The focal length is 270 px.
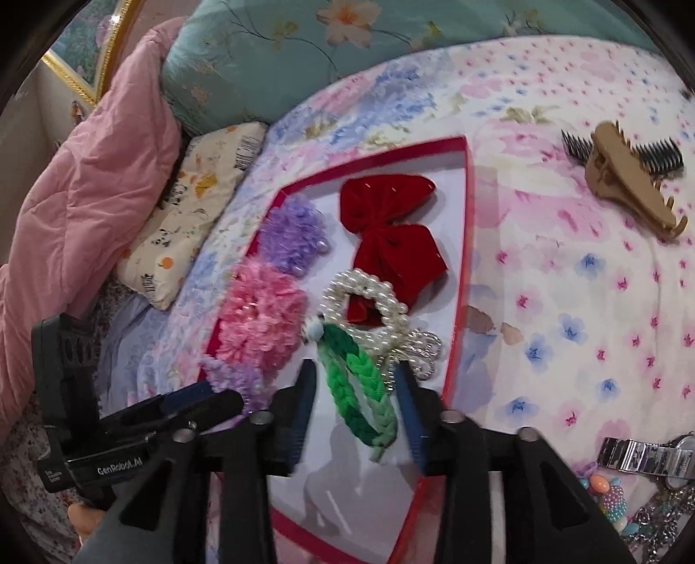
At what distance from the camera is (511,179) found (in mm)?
158

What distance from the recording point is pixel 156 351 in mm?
371

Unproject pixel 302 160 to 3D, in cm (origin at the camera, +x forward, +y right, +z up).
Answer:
(35.3, -7.5, 20.2)

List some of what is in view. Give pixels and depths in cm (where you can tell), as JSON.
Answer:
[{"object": "metal watch", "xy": [643, 451]}, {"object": "black comb clip", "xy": [660, 156]}, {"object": "red velvet bow", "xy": [391, 234], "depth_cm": 17.2}, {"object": "red-rimmed white tray", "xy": [468, 217]}, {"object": "pink quilt", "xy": [95, 182]}, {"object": "pearl ring", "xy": [369, 295]}]

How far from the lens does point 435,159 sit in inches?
7.85

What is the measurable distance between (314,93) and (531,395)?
531mm

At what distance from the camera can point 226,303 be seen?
22.2 cm

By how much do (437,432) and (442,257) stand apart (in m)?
0.118

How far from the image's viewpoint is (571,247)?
0.385ft

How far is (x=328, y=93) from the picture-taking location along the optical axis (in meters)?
0.347

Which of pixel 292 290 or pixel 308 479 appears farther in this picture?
pixel 292 290

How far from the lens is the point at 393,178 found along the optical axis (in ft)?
0.634

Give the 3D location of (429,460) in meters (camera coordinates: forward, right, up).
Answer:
(0.066, 0.022, -0.048)

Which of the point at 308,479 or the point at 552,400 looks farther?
the point at 308,479

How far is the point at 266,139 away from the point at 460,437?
610mm

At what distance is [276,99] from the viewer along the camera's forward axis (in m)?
0.408

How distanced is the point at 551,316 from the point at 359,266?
12.4 cm

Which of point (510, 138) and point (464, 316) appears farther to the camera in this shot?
point (510, 138)
